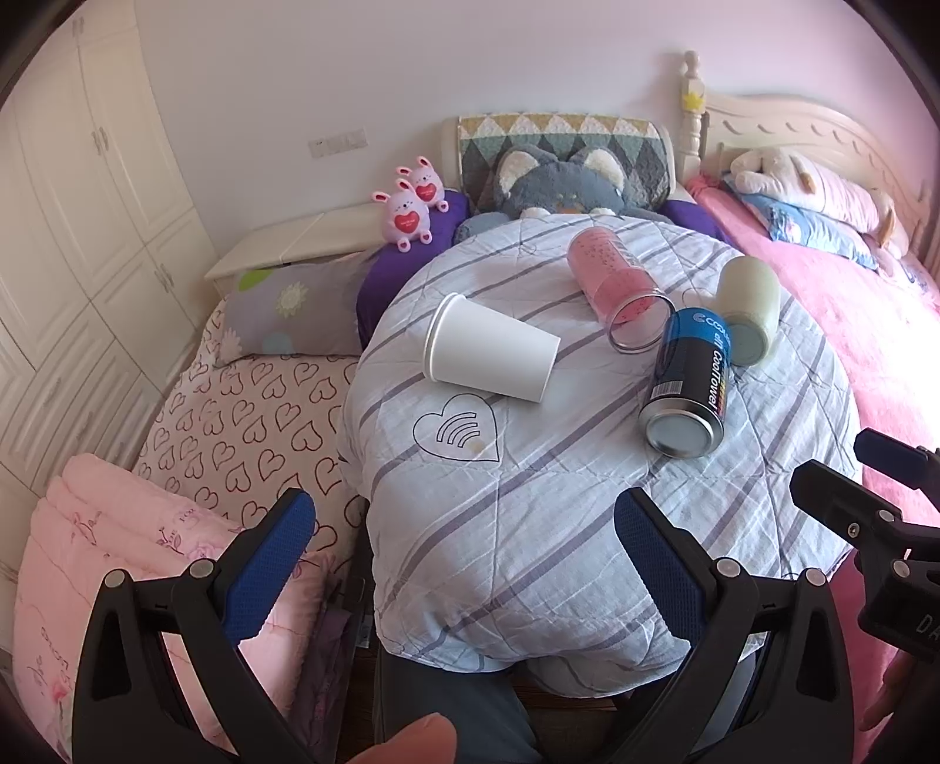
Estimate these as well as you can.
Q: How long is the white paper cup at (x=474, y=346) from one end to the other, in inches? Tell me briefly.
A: Probably 3.7 inches.
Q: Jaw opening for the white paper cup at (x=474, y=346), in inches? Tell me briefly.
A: Roughly 2.4 inches.
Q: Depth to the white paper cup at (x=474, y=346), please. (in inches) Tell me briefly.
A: It's roughly 10.4 inches from the lens.
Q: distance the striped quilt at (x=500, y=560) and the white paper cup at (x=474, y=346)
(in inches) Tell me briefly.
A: ~5.9 inches
